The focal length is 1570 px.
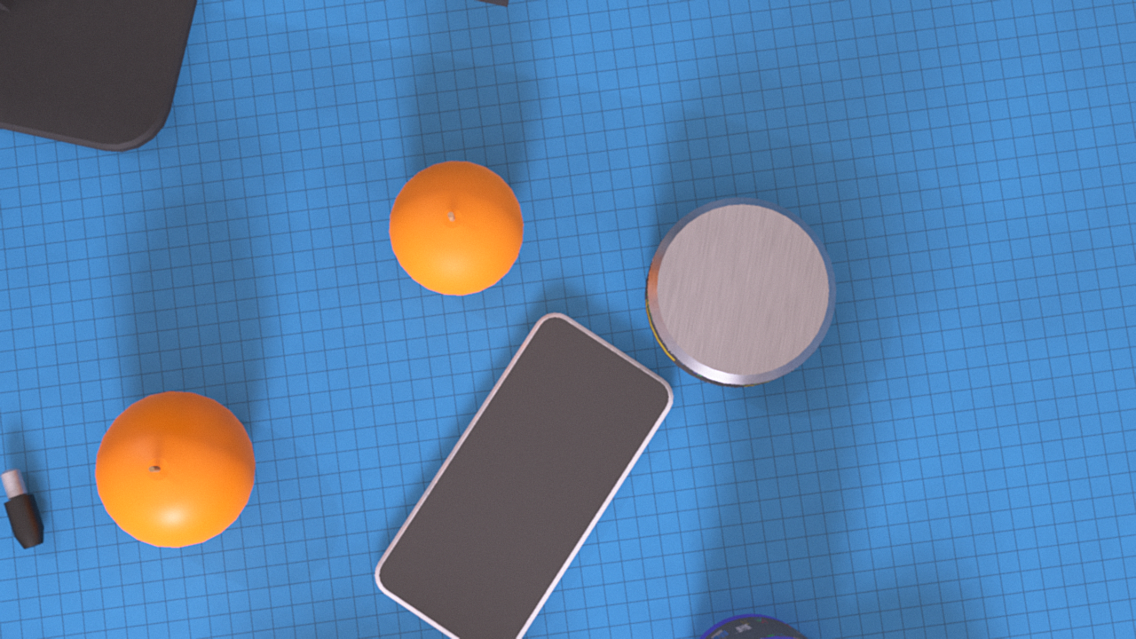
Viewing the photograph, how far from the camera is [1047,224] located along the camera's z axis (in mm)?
740

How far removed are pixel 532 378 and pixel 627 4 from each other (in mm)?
185

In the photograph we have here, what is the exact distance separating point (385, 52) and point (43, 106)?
0.162 metres

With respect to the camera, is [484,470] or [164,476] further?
[484,470]

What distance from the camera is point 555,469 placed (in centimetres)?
72.1

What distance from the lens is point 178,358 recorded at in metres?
0.734

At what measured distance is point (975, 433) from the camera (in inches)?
28.77

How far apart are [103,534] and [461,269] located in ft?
0.693

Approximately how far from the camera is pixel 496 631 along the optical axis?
2.342 feet

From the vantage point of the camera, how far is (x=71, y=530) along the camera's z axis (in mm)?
726

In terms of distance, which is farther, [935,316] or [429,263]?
[935,316]

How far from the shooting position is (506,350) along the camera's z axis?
0.734 meters

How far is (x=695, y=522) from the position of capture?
0.727 meters

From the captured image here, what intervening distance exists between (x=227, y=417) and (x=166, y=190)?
0.122 meters

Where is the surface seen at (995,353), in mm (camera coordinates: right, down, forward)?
(200, 16, 734)

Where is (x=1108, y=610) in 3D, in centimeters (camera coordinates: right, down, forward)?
(25.0, 13.4, 72.3)
